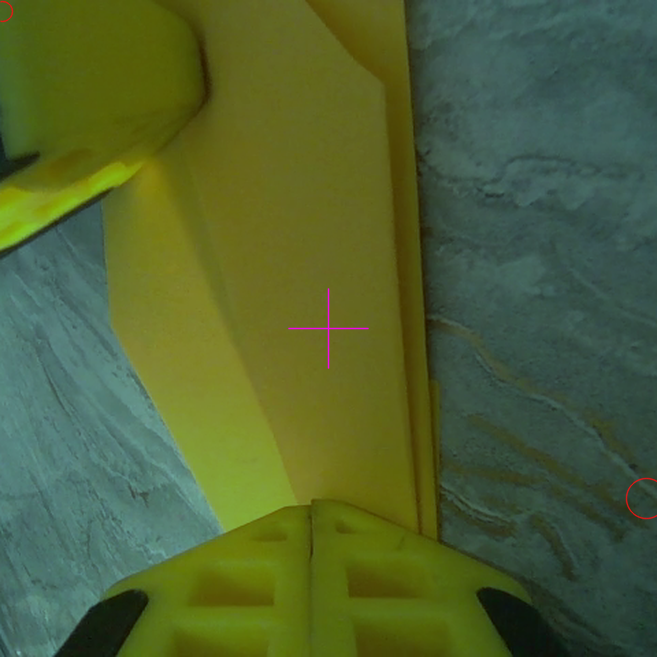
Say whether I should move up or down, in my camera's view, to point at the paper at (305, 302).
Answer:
up
